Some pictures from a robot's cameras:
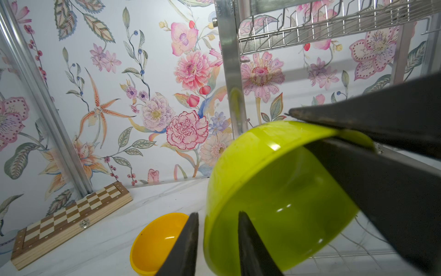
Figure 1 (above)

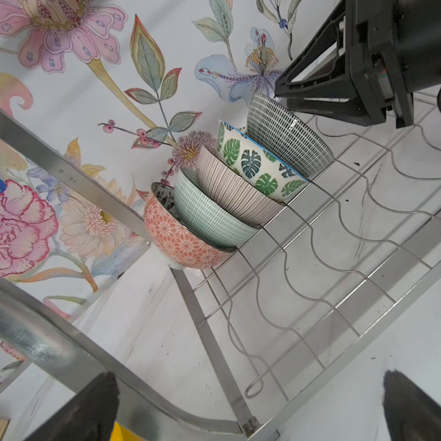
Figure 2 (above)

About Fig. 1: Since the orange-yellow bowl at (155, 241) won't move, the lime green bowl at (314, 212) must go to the left in the image to meet it.
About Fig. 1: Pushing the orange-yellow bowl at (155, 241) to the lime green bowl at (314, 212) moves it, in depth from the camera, closer
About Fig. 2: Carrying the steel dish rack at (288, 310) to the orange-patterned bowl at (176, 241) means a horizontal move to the left in the frame.
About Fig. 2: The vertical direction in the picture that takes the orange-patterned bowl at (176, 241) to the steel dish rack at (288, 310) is down.
